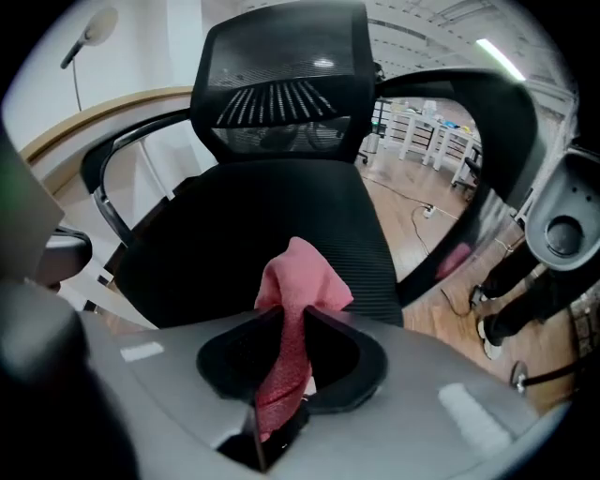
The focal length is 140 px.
Of the surface at (277,287) and the surface at (358,208), which one is farther from the camera?
surface at (358,208)

Depth to the surface at (313,300), please. Measure in cm. Leave out the unit.
10.7

Range to the surface at (385,142) (cm)? Leave out the unit.
230.8

